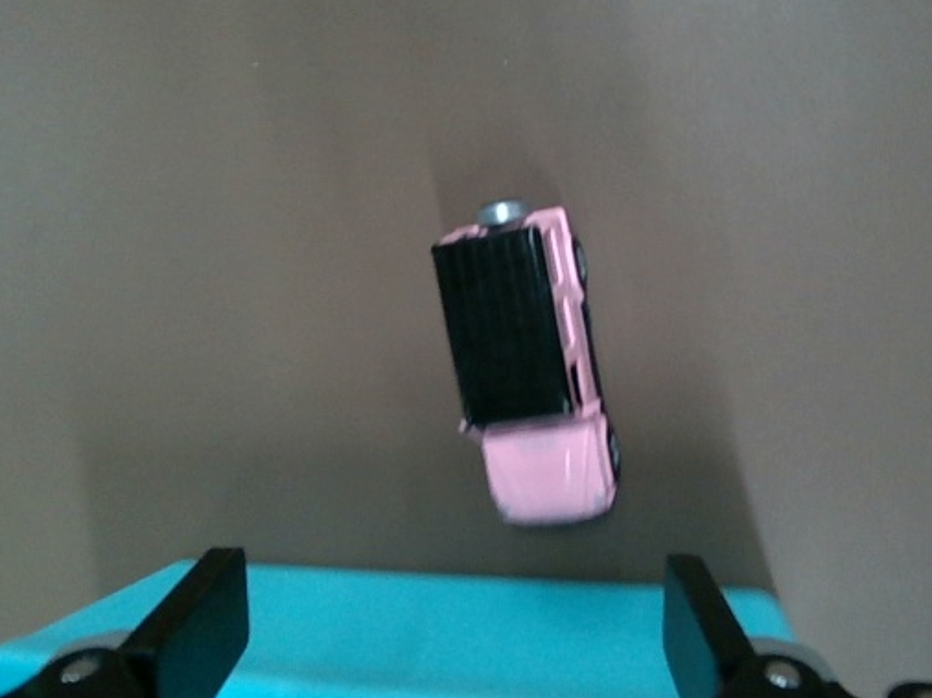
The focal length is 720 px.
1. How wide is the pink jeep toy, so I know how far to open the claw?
0.051 m.
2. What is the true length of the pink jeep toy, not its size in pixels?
0.129 m.
